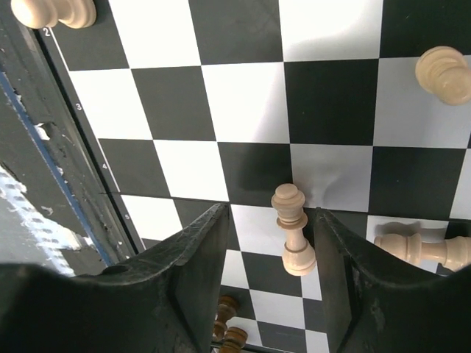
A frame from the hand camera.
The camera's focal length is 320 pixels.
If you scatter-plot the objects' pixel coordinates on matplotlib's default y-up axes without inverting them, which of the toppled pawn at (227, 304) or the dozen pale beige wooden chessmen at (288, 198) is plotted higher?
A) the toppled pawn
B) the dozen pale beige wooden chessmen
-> A) the toppled pawn
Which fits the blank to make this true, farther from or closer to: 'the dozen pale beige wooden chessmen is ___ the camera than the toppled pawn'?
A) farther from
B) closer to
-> B) closer to
